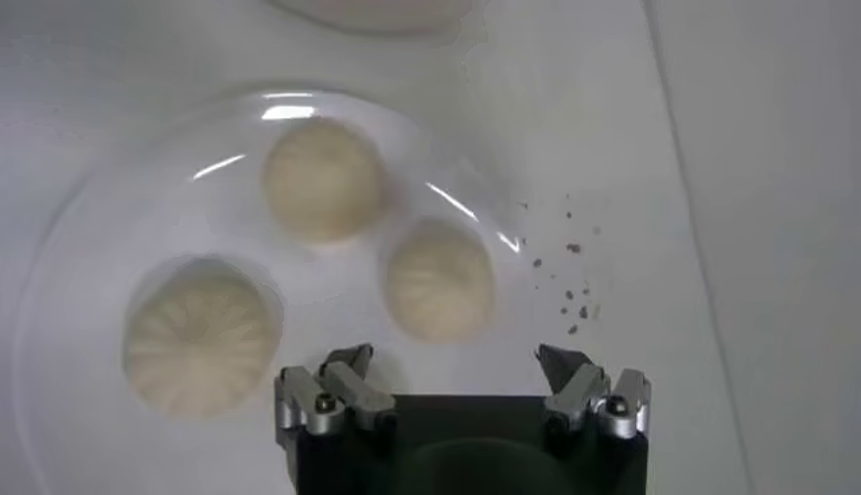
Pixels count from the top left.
How distant is the baozi near (437, 279) from the plate near (80, 229)? Answer in a sentence.
Answer: Taking depth into account, the plate and the baozi are 22.4 cm apart.
teleop here, will the baozi fit between the pads at 19 cm open?
Answer: Yes.
Could you estimate how far the plate is from the camera? Answer in a sentence.
Answer: The distance between the lens and the plate is 25.3 cm.
